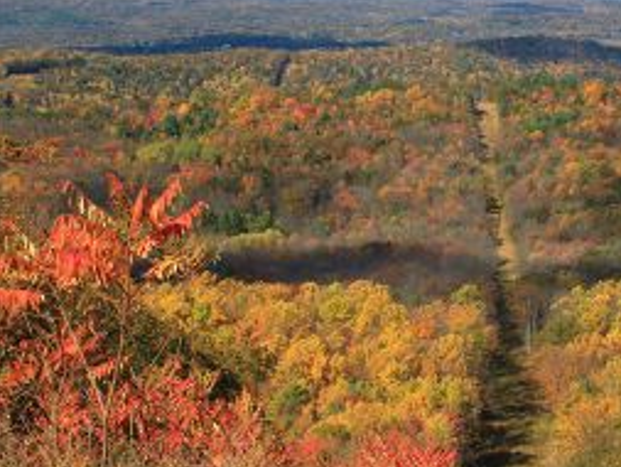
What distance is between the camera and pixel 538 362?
62.9m

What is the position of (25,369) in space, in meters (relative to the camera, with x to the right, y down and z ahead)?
(-2.08, 1.00, 8.00)

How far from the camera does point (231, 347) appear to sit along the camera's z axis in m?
38.1

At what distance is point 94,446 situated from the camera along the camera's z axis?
848 centimetres

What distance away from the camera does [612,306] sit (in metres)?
62.4

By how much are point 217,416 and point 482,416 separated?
44.3 meters

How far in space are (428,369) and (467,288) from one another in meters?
16.7

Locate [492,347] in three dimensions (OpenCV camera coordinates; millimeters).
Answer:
(11385, 7143, 64904)

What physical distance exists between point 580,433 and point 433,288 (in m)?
33.3

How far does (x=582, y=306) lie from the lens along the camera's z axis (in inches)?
2548

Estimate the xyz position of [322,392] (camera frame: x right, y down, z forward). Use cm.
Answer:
(71, 823, 5501)

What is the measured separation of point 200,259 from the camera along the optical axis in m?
5.46

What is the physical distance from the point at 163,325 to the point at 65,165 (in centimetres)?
6172

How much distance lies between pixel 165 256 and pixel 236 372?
1213 inches

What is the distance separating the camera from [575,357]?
58825 mm

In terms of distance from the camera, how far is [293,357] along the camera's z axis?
56.9 m

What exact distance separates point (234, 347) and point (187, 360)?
14527 mm

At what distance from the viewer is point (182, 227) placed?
5.25 meters
